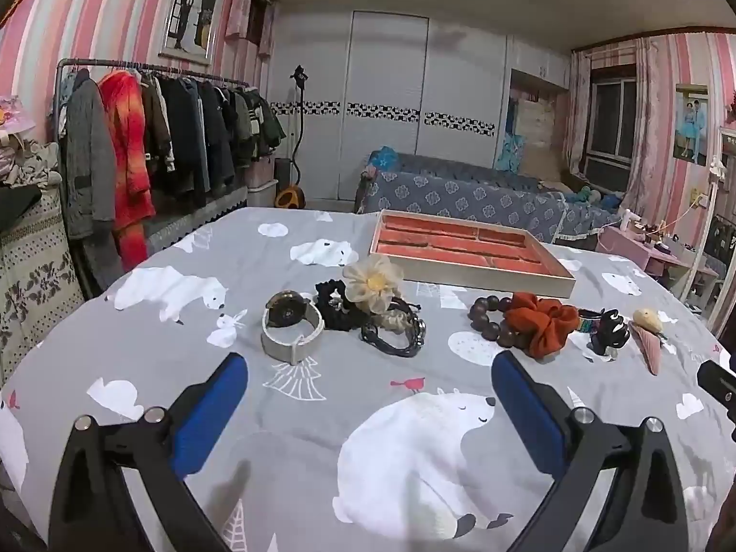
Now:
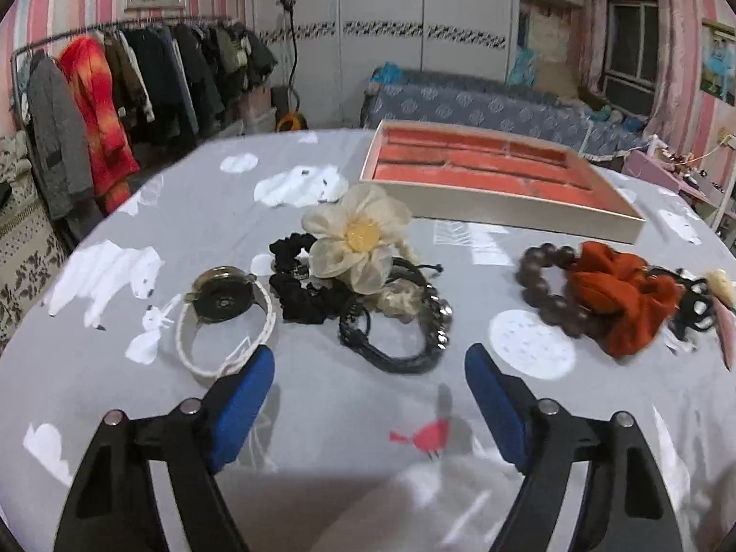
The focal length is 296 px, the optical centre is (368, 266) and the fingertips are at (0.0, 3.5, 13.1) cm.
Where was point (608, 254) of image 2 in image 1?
[534, 299]
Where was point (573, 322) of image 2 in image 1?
[505, 339]
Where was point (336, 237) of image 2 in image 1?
[361, 281]
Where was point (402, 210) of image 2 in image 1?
[399, 272]
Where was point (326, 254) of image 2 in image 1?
[355, 290]
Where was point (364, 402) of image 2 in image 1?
[376, 367]
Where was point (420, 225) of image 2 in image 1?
[408, 284]
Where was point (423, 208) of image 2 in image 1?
[410, 273]
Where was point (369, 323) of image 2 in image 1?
[377, 331]
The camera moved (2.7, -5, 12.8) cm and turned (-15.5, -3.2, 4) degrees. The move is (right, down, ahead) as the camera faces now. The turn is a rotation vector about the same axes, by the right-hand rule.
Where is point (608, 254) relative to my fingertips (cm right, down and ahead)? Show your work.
Match in image 1: (534, 299)
Lens distortion: too large to triangulate
Depth by eye: about 17.9 cm
Right of the camera: about 19.2 cm
Down from the camera: about -1.0 cm
Offset = (right, down, depth) - fingertips = (19.2, -1.0, 17.9) - (0.0, 3.5, 13.1) = (19.2, -4.5, 4.8) cm
Between the fingers? no
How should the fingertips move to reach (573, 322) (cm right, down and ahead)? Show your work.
Match in image 1: (505, 339)
Lens distortion: large, but it has little effect on this depth
Without the rotation = (505, 339) rotated by (15.5, 3.2, -4) degrees = (524, 248)
Parallax in y = 248 - 322 = -74 px
Pixels from centre = 248 - 266 = -18 px
Depth = (focal length * move down - pixels from centre * move ahead) / parallax = (296 * (-5) - (-18) * 12.8) / (-74) = (-1480 - (-230.4)) / (-74) = -1249.6 / (-74) = 16.9 cm
Right of the camera: about 14.4 cm
Down from the camera: about 3.9 cm
Offset = (right, down, depth) - fingertips = (14.4, 3.9, 16.9) - (0.0, 3.5, 13.1) = (14.4, 0.4, 3.8) cm
Between the fingers? no
